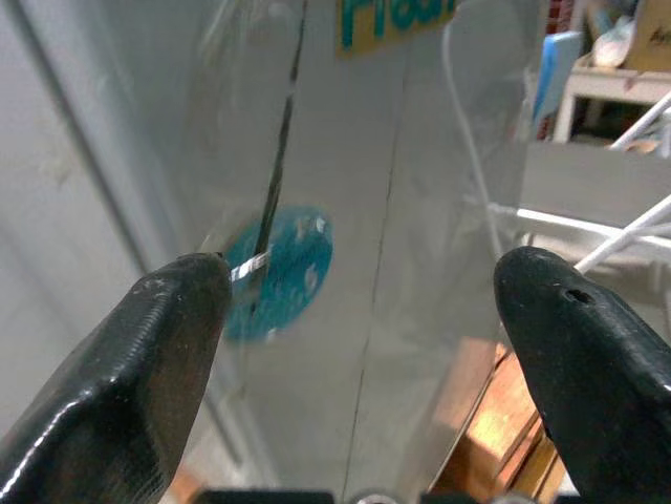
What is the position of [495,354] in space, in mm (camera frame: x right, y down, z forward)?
(281, 190, 763)

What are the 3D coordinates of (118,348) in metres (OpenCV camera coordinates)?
(-0.032, 0.014, 0.061)

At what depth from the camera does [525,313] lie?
0.089 m

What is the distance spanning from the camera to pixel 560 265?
0.086 m

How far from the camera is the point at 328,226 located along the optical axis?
21.3cm

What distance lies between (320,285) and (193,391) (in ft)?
0.475

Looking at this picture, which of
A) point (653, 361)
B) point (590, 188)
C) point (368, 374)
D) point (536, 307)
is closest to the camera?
point (653, 361)

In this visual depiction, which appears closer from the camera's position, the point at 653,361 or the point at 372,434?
the point at 653,361

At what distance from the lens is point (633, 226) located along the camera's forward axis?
71.5 cm

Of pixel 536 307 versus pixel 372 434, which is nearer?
pixel 536 307

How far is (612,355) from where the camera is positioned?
63 mm

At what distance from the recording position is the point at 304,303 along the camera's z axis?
217mm

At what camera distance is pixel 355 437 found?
34.0 centimetres

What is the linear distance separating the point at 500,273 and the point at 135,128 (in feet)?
0.371

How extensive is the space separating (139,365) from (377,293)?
239 mm

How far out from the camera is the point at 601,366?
0.065m
